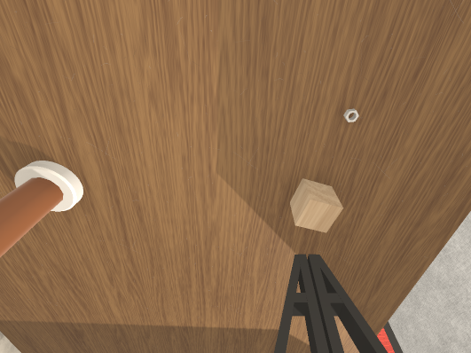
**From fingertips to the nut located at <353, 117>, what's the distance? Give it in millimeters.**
about 272 mm

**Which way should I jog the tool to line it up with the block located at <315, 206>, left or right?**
right

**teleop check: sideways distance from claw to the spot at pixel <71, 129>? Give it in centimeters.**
left: 28.8 cm

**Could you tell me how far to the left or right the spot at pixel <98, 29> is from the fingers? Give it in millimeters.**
left: 206 mm

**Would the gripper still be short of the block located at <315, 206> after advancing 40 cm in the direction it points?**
no

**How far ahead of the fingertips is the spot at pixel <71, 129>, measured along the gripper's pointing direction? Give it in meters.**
about 0.241 m

